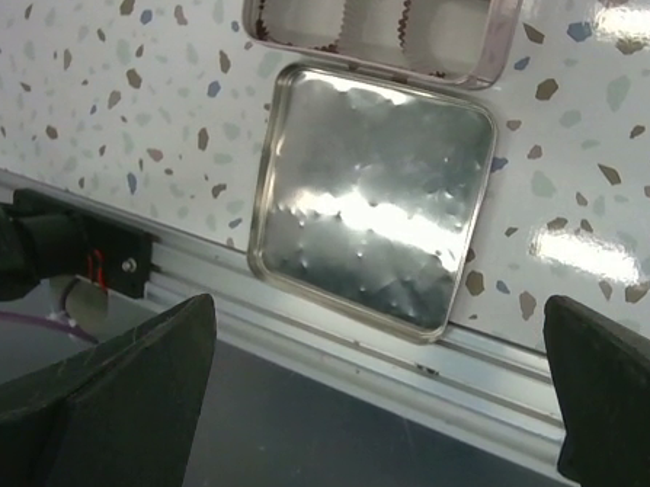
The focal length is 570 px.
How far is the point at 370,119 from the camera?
43.5cm

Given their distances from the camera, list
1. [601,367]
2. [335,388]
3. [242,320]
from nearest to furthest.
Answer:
1. [601,367]
2. [335,388]
3. [242,320]

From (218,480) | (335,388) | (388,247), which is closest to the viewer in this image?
(388,247)

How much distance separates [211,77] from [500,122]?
0.26 meters

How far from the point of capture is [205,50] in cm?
50.6

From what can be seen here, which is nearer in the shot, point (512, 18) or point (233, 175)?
point (512, 18)

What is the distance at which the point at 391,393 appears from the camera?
46.3 cm

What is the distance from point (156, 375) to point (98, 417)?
0.02 metres

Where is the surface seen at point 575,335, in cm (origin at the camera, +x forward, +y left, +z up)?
(12.0, -5.5, -2.0)

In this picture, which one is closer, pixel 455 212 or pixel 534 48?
pixel 534 48

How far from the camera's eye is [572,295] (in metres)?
0.38

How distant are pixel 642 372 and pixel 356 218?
36.8cm

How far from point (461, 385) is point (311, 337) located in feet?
0.44

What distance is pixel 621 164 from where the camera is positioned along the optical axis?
1.148 feet

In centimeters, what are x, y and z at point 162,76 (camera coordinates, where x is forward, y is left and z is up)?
(53.7, 14.7, 15.3)

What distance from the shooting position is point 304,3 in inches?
17.28

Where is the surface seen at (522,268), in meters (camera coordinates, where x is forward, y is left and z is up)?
(0.395, -0.140, -0.018)

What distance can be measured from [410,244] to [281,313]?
14.0cm

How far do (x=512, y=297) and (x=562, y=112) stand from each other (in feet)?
0.44

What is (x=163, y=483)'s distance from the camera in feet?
0.39

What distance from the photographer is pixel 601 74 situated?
13.68 inches

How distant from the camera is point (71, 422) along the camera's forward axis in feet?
0.28

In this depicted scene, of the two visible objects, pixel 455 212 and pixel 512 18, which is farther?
pixel 455 212
